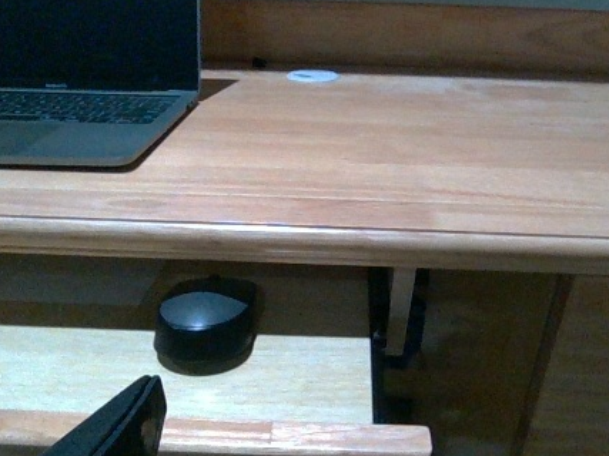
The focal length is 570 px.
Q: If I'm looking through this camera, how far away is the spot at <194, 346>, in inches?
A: about 12.6 in
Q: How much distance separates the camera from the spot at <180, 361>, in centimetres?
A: about 32.2 cm
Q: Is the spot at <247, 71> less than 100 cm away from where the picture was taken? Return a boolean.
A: true
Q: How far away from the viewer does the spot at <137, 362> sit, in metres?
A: about 0.333 m
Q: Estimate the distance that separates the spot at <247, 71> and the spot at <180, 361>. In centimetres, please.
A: about 46.4 cm
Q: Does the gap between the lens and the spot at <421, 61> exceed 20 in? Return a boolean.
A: true
